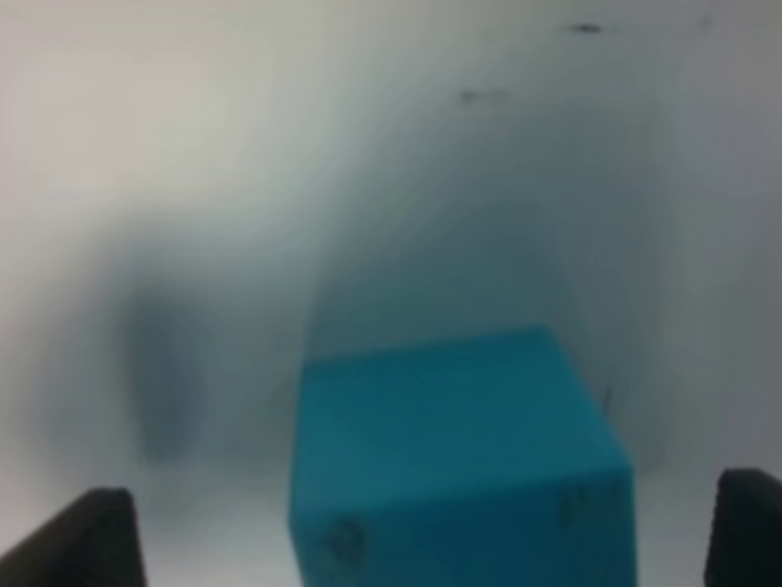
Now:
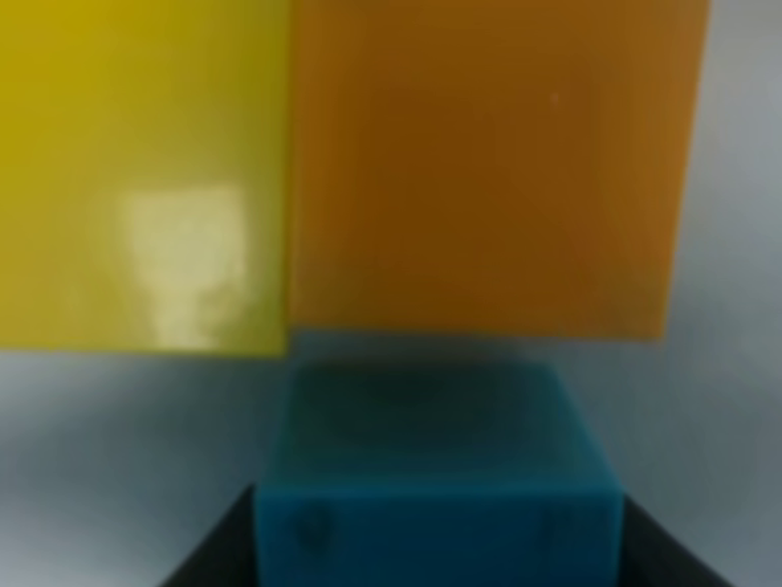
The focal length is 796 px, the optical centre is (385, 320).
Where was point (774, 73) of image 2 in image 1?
out of view
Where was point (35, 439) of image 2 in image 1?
out of view
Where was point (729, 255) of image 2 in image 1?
out of view
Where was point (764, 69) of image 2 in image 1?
out of view
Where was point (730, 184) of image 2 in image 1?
out of view
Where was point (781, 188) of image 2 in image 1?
out of view
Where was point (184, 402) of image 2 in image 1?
out of view
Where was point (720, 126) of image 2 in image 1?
out of view
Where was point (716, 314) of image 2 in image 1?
out of view
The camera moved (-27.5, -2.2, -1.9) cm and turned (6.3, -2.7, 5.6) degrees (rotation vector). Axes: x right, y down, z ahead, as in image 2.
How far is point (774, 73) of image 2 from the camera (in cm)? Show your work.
In image 1: out of view, so can't triangulate
Depth by eye ≈ 11.4 cm
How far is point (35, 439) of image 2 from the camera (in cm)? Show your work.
In image 1: out of view, so can't triangulate
Depth by eye ≈ 12.6 cm
